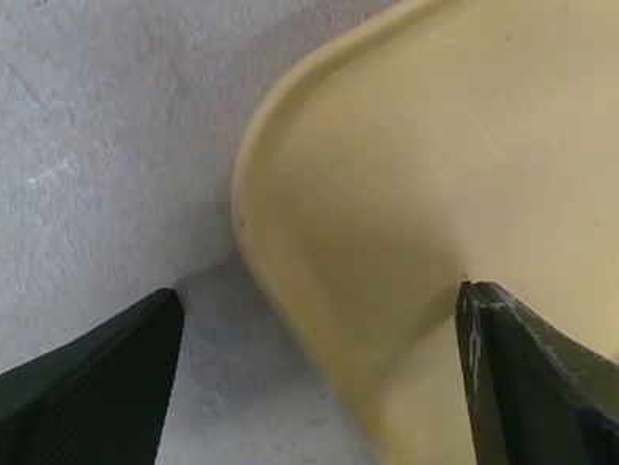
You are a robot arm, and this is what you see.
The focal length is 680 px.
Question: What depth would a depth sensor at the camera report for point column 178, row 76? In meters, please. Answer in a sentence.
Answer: The z-distance from the camera to point column 178, row 76 is 0.139 metres.

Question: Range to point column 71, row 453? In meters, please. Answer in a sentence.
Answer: Judging by eye, point column 71, row 453 is 0.094 metres from the camera.

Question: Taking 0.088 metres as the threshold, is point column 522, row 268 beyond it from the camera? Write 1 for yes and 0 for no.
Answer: 1

